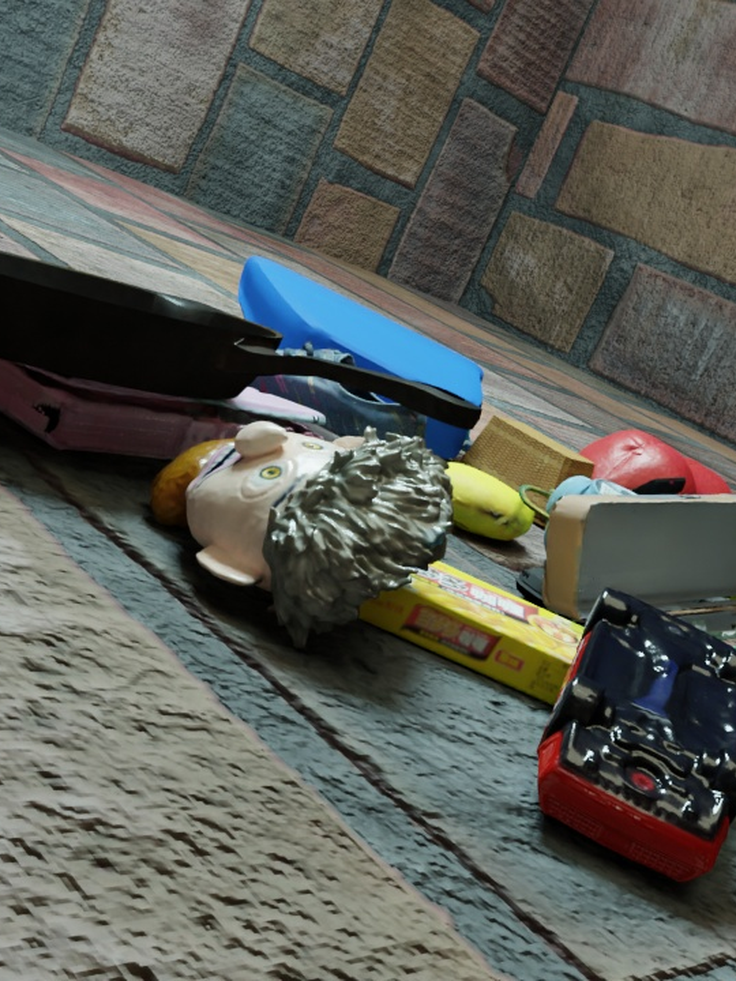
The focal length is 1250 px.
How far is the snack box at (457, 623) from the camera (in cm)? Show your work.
Edges: (362, 605), (559, 695)
True size ~ 11.2 cm
Apparent size = sqrt((559 - 362)**2 + (695 - 605)**2) = 217 px
Distance = focal length * true size / apparent size = 1250 * 11.2 / 217 = 64.5 cm
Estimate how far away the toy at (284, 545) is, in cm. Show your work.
Edges: (150, 507), (451, 507)
True size ~ 14.2 cm
Apparent size = 451 - 150 = 301 px
Distance = focal length * true size / apparent size = 1250 * 14.2 / 301 = 59.0 cm
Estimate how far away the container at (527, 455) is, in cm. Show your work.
Edges: (486, 421), (589, 475)
True size ~ 10.0 cm
Apparent size = sqrt((589 - 486)**2 + (475 - 421)**2) = 116 px
Distance = focal length * true size / apparent size = 1250 * 10.0 / 116 = 107.8 cm
